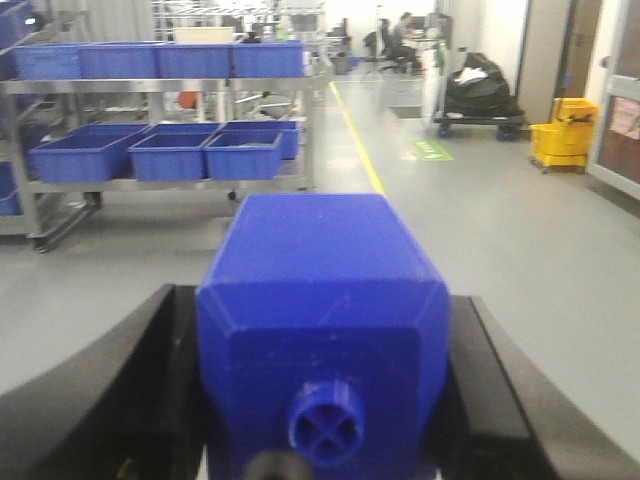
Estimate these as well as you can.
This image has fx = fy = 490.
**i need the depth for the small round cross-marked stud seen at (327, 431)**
78 mm

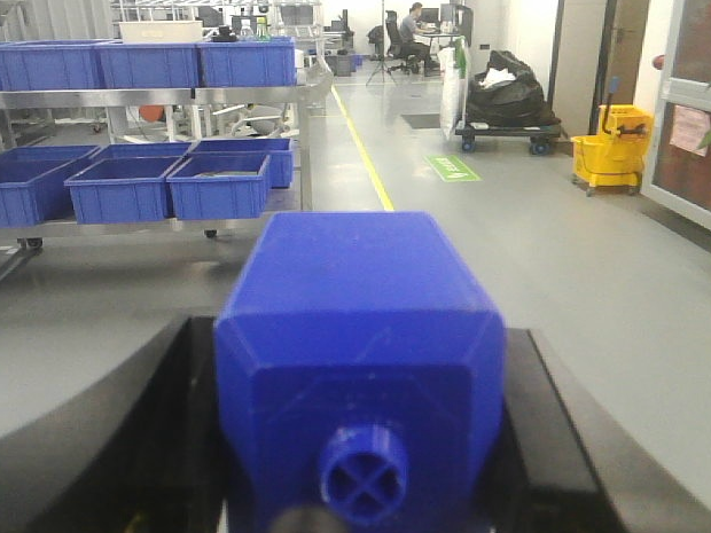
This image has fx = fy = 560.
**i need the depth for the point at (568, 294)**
2414 mm

